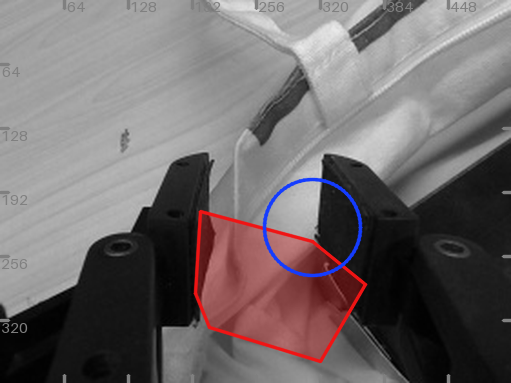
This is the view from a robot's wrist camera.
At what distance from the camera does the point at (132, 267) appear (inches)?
Its depth is about 2.7 inches.

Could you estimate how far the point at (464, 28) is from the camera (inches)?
I'd say 6.3 inches.

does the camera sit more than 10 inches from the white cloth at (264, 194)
No

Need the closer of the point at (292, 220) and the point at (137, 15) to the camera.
The point at (292, 220) sits closer.

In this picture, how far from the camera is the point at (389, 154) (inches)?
It's about 6.7 inches away.

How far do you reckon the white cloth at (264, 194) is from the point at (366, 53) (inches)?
Best guess: 2.6 inches.

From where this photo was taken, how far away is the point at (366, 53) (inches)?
Looks like 6.0 inches.

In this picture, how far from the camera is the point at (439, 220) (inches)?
It's roughly 5.6 inches from the lens.

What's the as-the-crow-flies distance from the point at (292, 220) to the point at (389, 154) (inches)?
About 2.1 inches, straight-line.

